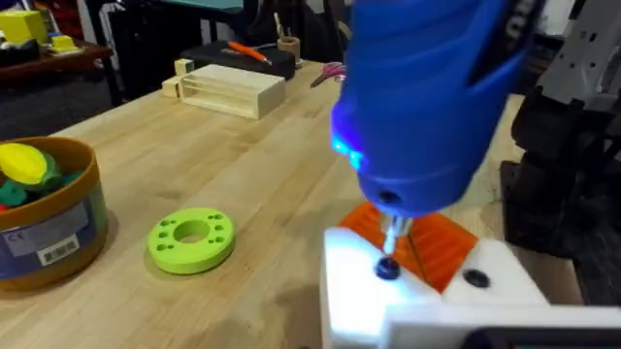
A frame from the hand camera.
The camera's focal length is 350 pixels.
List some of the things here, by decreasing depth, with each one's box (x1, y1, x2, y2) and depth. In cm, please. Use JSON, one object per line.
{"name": "yellow box", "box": [0, 11, 49, 45], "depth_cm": 128.4}
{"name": "pink scissors", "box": [310, 62, 345, 88], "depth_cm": 94.2}
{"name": "brown cup", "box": [277, 36, 301, 63], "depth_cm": 90.4}
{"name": "orange pen", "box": [228, 42, 272, 65], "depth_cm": 84.0}
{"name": "black case", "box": [180, 41, 295, 79], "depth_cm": 81.4}
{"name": "small wooden block", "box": [175, 58, 195, 77], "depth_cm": 75.8}
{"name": "small wooden block", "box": [162, 77, 183, 98], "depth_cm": 73.9}
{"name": "small wooden block", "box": [180, 65, 285, 119], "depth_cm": 65.4}
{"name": "lime green plastic ring", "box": [147, 207, 234, 274], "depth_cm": 38.7}
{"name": "yellow toy vegetable", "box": [0, 143, 61, 191], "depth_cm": 31.4}
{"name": "brown plastic bucket", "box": [0, 137, 107, 291], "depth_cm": 30.6}
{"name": "blue electric screwdriver", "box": [332, 0, 543, 255], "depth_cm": 8.2}

